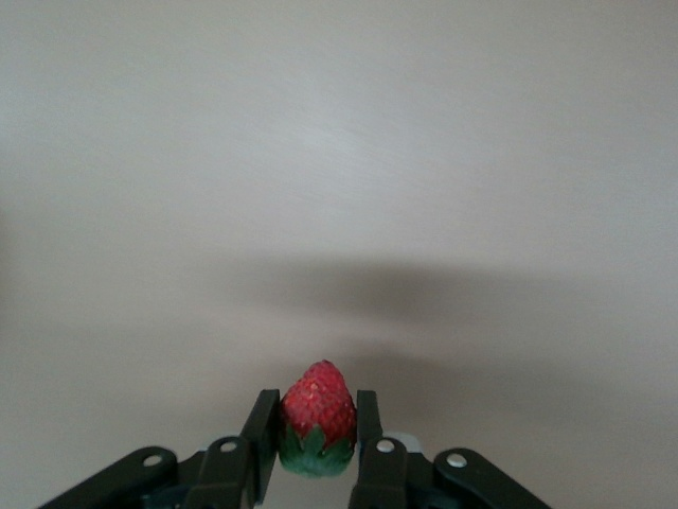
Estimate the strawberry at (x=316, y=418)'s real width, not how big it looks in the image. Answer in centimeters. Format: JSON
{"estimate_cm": 2.7}

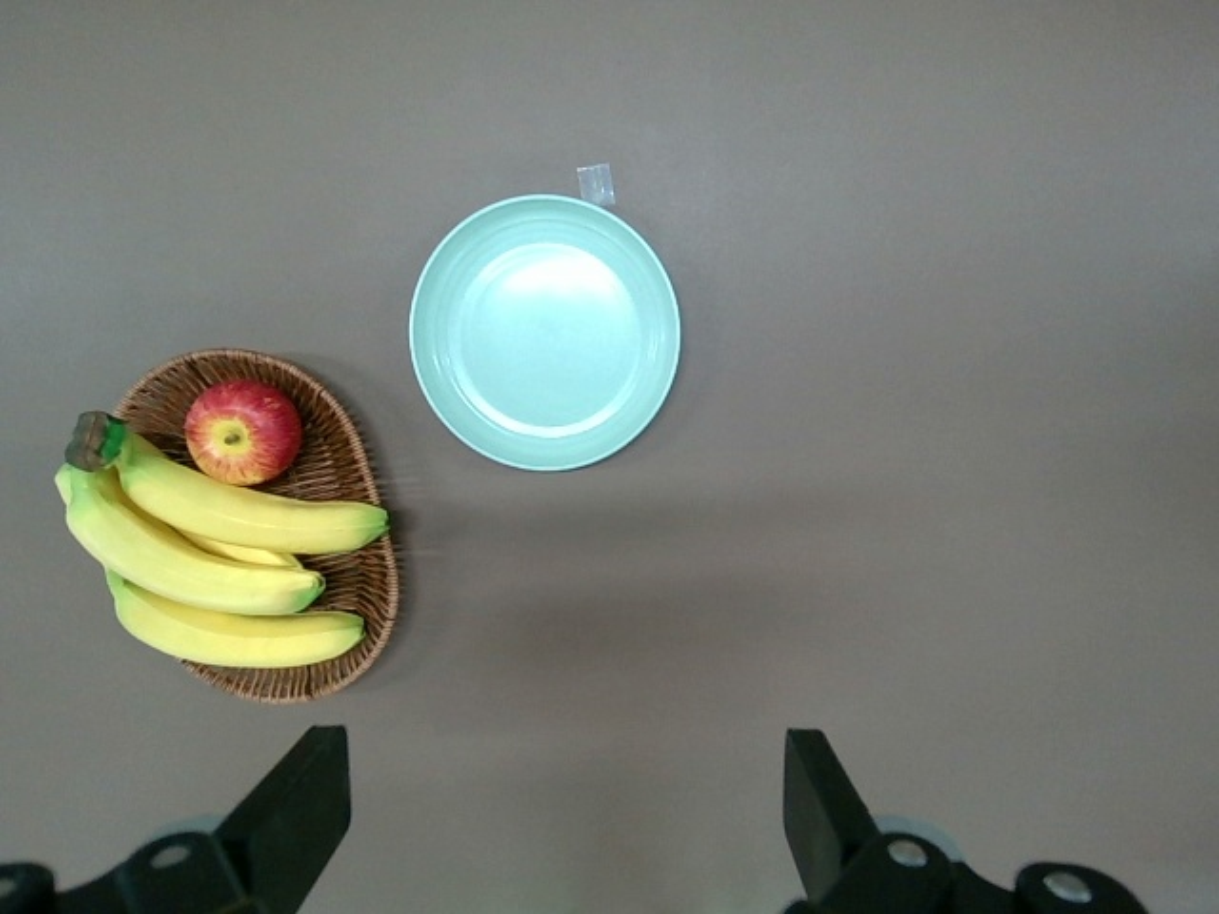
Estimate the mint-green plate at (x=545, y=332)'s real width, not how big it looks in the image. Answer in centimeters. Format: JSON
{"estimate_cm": 19.7}

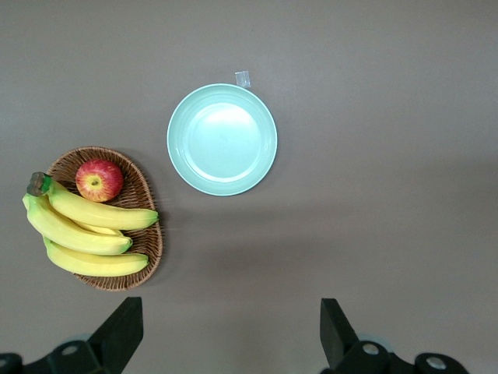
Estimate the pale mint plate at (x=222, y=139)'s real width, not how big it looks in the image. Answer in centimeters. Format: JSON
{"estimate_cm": 19.9}

